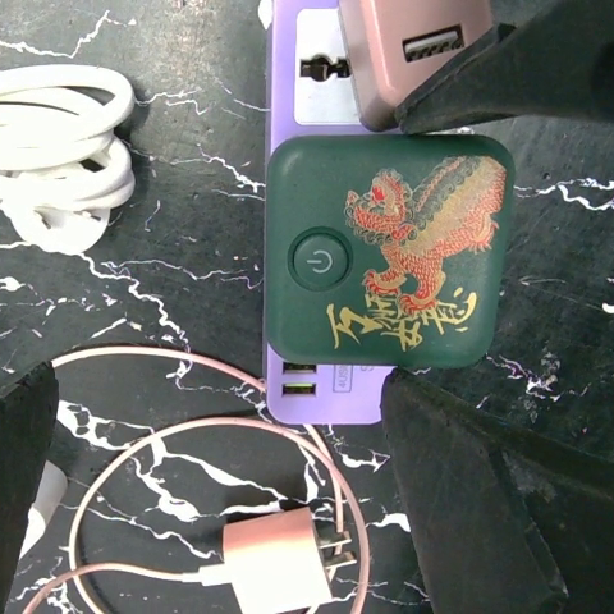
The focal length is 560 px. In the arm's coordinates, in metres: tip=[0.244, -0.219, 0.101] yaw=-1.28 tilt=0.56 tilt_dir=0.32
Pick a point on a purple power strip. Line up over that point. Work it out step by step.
Purple power strip: pixel (314, 108)
Spot straight below the gripper: (224, 290)
Gap right in the image ≈ 0.029 m
Gap up in the image ≈ 0.071 m
Image right, in the arm's axes = (cos(yaw), sin(yaw)) = (cos(-1.28), sin(-1.28)) = (0.287, -0.958)
Image up, in the arm's axes = (-sin(yaw), cos(yaw)) = (0.958, 0.287)
Move = gap right × image right + gap up × image up = 0.029 × (0.287, -0.958) + 0.071 × (0.958, 0.287) = (0.076, -0.007) m
Goal = tip + move = (0.244, -0.219) + (0.076, -0.007) = (0.320, -0.226) m
Distance to move = √(0.076² + (-0.007)²) = 0.076 m
Lined up already (within 0.02 m)? 0.076 ≥ 0.02, so no
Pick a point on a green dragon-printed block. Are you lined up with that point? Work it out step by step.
Green dragon-printed block: pixel (389, 204)
Spot straight below the gripper: (224, 290)
Gap right in the image ≈ 0.039 m
Gap up in the image ≈ 0.048 m
Image right, in the arm's axes = (cos(yaw), sin(yaw)) = (cos(-1.28), sin(-1.28)) = (0.287, -0.958)
Image up, in the arm's axes = (-sin(yaw), cos(yaw)) = (0.958, 0.287)
Move = gap right × image right + gap up × image up = 0.039 × (0.287, -0.958) + 0.048 × (0.958, 0.287) = (0.057, -0.024) m
Goal = tip + move = (0.244, -0.219) + (0.057, -0.024) = (0.301, -0.243) m
Distance to move = √(0.057² + (-0.024)²) = 0.062 m
Lined up (within 0.02 m)? 0.062 ≥ 0.02, so no
